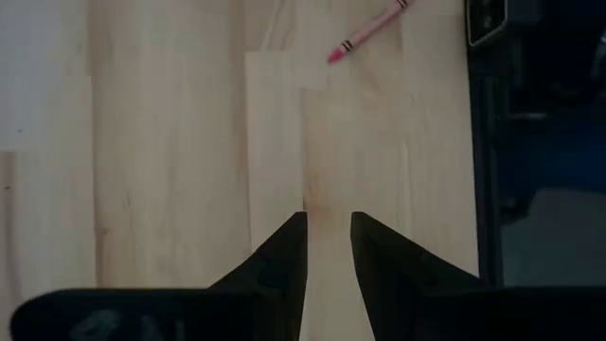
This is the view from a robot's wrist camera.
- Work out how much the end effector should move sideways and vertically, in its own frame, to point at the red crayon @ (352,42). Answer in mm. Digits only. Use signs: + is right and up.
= [31, 72]
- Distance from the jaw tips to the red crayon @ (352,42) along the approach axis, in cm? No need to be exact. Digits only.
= 20
